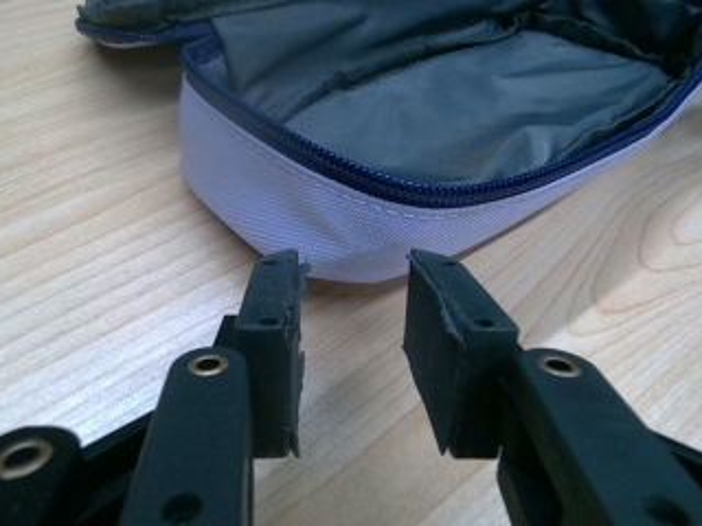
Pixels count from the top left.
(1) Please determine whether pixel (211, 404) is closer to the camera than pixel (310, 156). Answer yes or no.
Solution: yes
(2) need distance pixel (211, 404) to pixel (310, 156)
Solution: 69 mm
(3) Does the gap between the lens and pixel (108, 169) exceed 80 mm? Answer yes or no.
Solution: yes
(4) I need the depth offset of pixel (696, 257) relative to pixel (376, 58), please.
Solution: -33 mm
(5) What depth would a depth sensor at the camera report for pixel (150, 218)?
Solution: 152 mm
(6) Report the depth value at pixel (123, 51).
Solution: 209 mm
